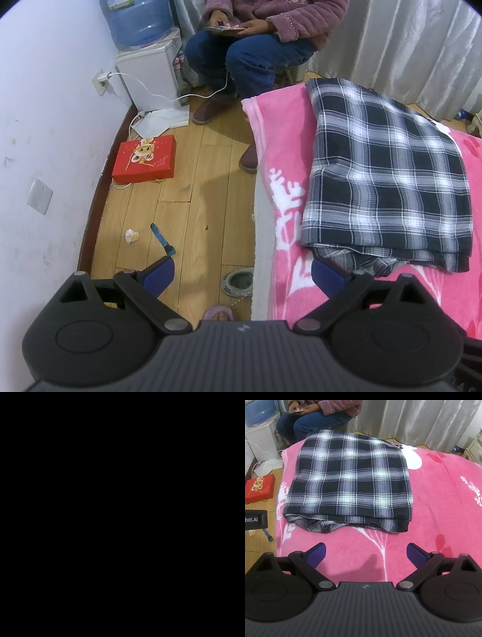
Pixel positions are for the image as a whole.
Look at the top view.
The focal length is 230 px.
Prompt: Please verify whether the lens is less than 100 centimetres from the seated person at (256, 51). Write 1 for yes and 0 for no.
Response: 1

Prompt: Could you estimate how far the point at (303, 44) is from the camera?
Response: 55.5 centimetres

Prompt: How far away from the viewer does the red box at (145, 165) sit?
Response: 77.9 centimetres

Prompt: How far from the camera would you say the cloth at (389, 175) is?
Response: 18.0 centimetres

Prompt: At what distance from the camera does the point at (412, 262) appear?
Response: 15.8 centimetres

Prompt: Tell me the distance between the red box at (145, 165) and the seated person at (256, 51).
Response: 54.8 centimetres

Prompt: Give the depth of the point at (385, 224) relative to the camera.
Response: 16.2 centimetres

